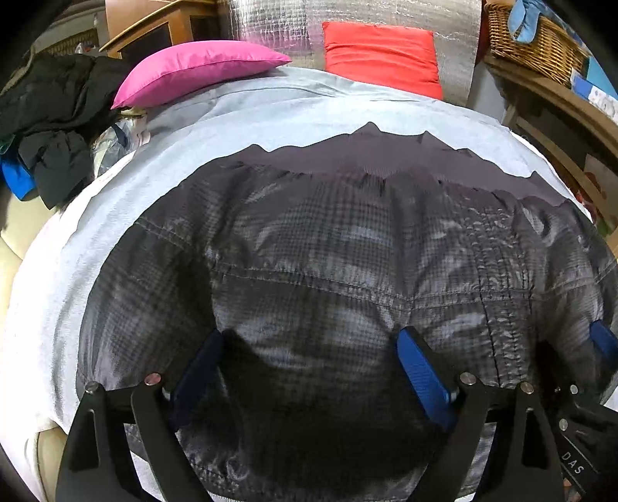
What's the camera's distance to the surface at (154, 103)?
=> Approximately 35.0 cm.
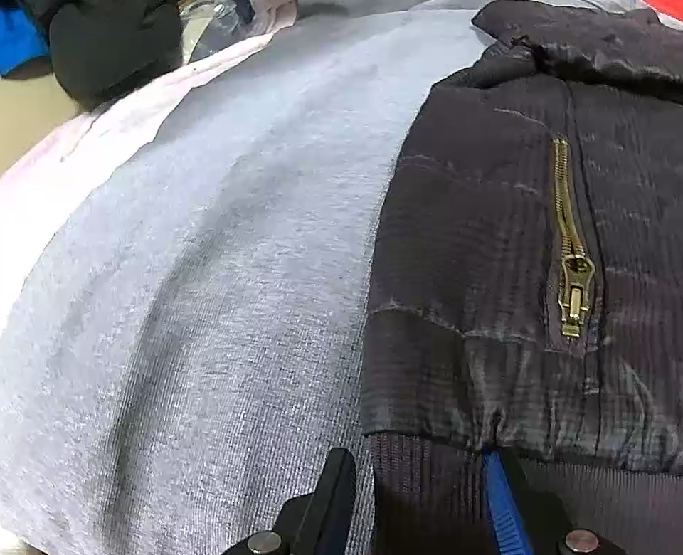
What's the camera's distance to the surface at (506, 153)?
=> Approximately 19.0 cm.
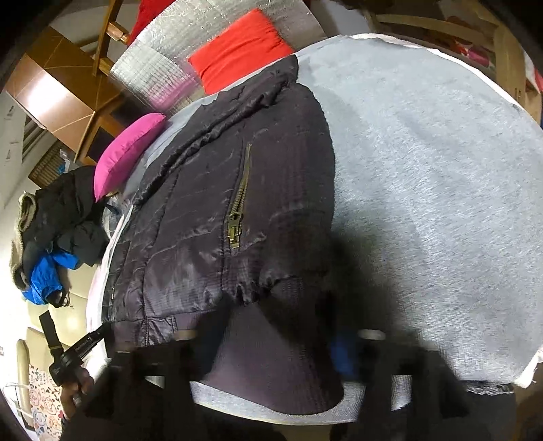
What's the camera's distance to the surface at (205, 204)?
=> Approximately 21.3 cm.
